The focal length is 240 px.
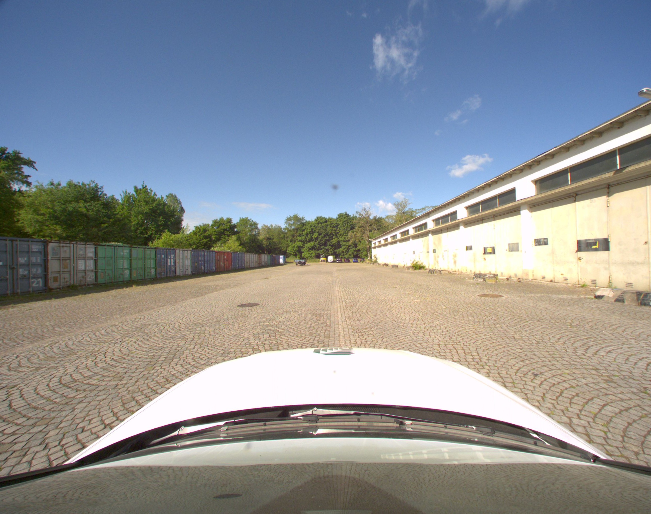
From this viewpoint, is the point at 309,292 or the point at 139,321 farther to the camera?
the point at 309,292

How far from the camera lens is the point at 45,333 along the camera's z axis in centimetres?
563

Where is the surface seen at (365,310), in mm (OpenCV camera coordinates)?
(1020, 1559, 7000)

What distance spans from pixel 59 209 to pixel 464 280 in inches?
1832

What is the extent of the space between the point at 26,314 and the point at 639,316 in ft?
52.3

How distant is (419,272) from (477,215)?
6.48 metres

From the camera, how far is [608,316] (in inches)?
200

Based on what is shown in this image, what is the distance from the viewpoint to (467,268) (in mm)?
17876

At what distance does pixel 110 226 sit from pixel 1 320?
118 feet

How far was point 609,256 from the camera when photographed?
8598mm

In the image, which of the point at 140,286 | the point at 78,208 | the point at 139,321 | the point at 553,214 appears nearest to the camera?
the point at 139,321

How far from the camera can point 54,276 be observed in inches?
477

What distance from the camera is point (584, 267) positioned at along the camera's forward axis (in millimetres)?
9488

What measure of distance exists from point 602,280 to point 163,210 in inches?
2188

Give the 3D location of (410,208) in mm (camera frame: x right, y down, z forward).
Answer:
(23312, -13552, 71094)

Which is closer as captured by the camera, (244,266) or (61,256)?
(61,256)

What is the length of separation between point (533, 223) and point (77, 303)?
65.4ft

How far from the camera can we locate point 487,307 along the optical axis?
256 inches

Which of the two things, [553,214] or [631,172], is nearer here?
[631,172]

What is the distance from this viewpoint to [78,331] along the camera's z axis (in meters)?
5.80

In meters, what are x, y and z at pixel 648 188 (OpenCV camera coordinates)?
(9.78, -2.03, 7.48)

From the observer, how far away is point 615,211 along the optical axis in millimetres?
8367

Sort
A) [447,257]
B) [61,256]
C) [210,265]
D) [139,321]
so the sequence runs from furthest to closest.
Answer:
[210,265]
[447,257]
[61,256]
[139,321]
